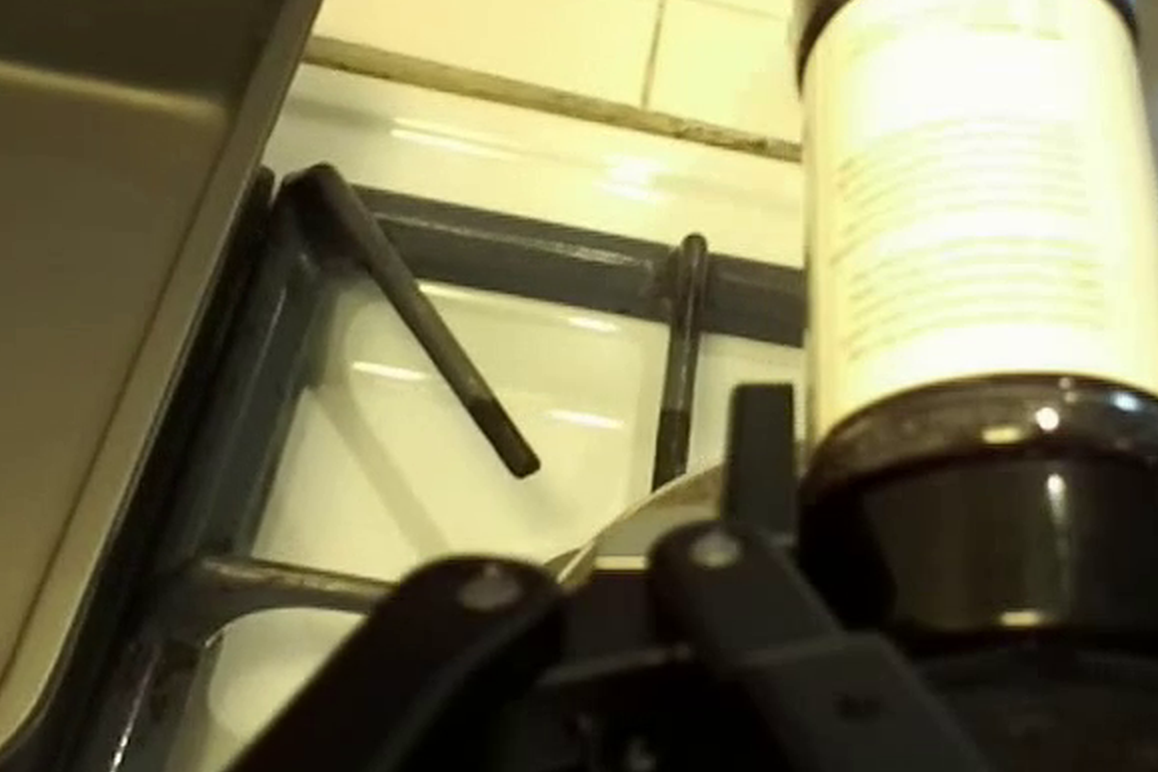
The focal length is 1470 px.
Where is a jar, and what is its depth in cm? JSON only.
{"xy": [1009, 447], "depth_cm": 13.8}
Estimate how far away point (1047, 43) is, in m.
0.172
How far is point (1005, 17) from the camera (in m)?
0.173
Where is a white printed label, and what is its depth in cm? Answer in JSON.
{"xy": [991, 257], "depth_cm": 15.3}
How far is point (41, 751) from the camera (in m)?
0.295
